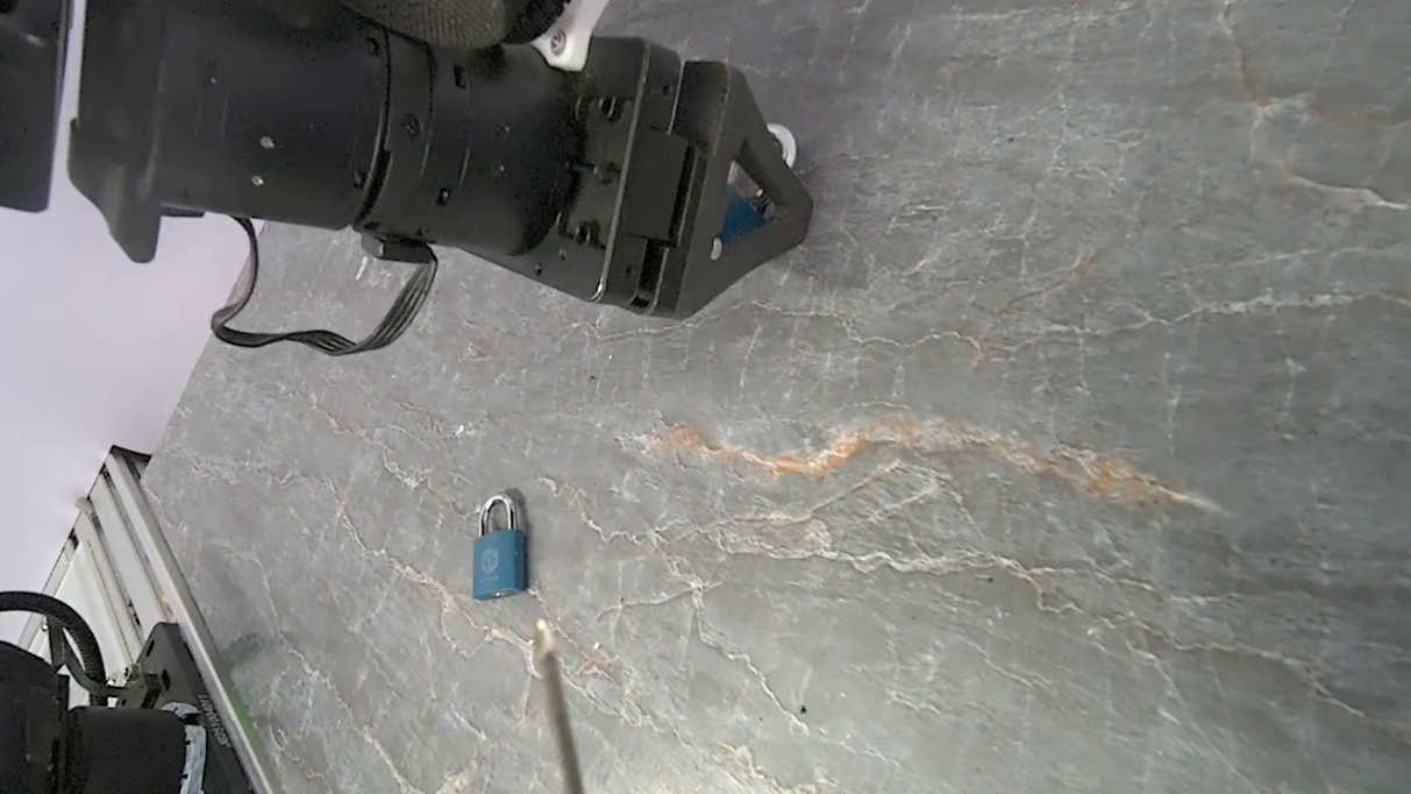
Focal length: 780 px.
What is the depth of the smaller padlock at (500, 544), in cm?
35.6
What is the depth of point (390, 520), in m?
0.400
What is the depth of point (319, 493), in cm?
45.0
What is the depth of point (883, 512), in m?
0.244
